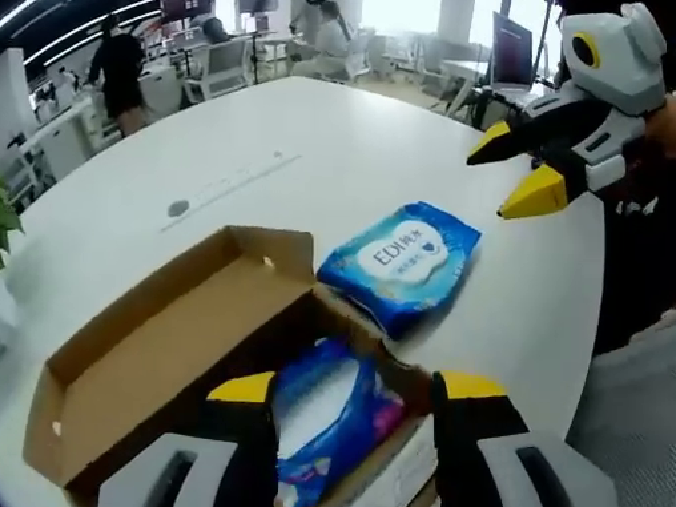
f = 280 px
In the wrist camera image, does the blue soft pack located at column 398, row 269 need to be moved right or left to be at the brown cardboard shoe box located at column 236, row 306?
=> left
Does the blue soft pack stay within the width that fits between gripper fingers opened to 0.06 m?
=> no
